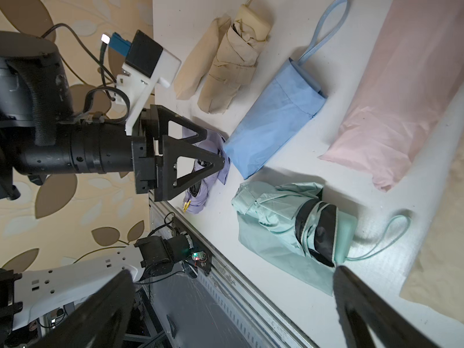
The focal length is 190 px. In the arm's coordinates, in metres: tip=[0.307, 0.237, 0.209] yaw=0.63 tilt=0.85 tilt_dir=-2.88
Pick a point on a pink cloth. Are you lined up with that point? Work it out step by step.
Pink cloth: at (434, 36)
Spot straight below the gripper: (354, 193)
Gap right in the picture ≈ 0.049 m
Gap up in the picture ≈ 0.133 m
Picture right, in the arm's axes = (cos(yaw), sin(yaw)) = (cos(0.63), sin(0.63)) = (0.808, 0.589)
Picture up, in the arm's axes = (-sin(yaw), cos(yaw)) = (-0.589, 0.808)
Move = gap right * picture right + gap up * picture up = 0.049 * (0.808, 0.589) + 0.133 * (-0.589, 0.808) = (-0.039, 0.136) m
Target = tip + move = (0.307, 0.237) + (-0.039, 0.136) = (0.268, 0.373) m
Distance to move = sqrt((-0.039)^2 + 0.136^2) = 0.141 m
Lined up (within 0.02 m)? 0.141 >= 0.02, so no
